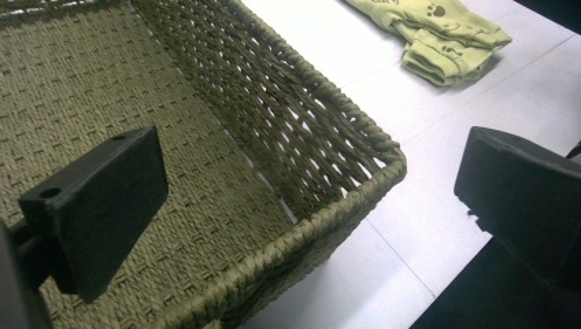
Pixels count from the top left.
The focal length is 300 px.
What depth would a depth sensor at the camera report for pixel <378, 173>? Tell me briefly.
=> Pixel <378, 173> is at a depth of 11.6 centimetres.
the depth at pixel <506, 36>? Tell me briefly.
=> In this image, the depth of pixel <506, 36> is roughly 38.0 centimetres.
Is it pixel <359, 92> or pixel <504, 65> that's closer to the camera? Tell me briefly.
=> The nearer to the camera, of pixel <359, 92> and pixel <504, 65>, is pixel <359, 92>.
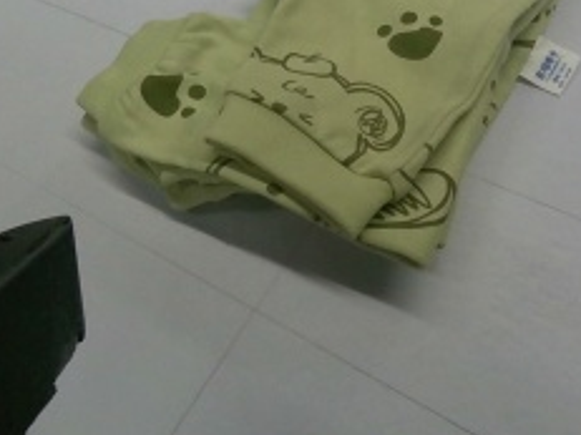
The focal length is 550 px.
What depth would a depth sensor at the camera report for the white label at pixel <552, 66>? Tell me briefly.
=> The white label at pixel <552, 66> is at a depth of 24.5 centimetres.
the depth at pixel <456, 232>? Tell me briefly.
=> In this image, the depth of pixel <456, 232> is roughly 21.0 centimetres.
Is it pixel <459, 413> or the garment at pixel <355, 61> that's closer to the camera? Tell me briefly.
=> The nearer to the camera, of pixel <459, 413> and the garment at pixel <355, 61>, is pixel <459, 413>.
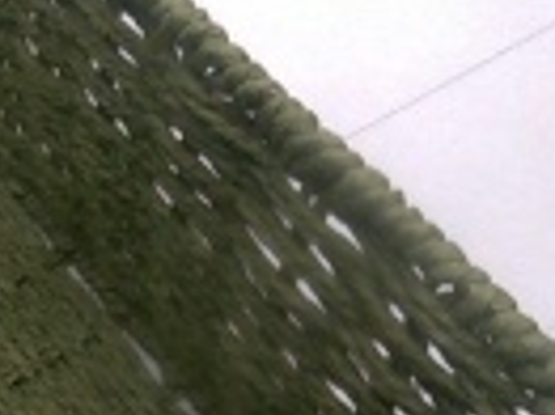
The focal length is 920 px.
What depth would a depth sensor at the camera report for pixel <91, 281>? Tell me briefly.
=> Pixel <91, 281> is at a depth of 26.0 centimetres.
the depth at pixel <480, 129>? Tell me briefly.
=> In this image, the depth of pixel <480, 129> is roughly 31.9 centimetres.
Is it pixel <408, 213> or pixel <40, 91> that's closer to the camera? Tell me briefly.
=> The nearer to the camera, of pixel <408, 213> and pixel <40, 91>, is pixel <408, 213>.
